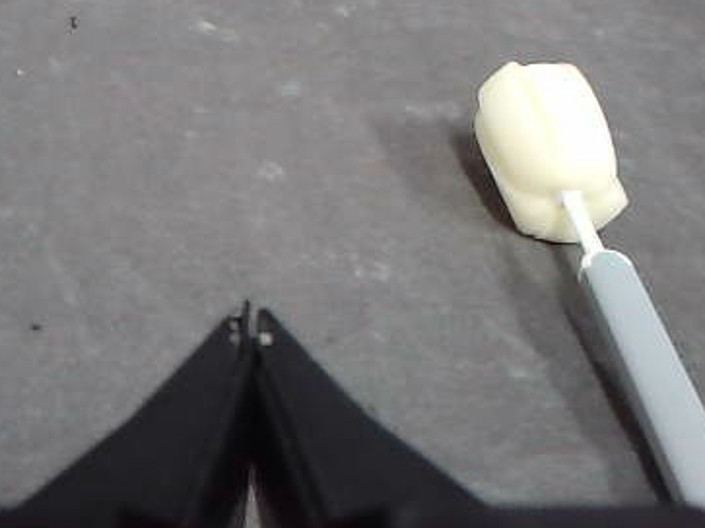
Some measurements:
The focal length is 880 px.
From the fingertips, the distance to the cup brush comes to 21.2 centimeters.
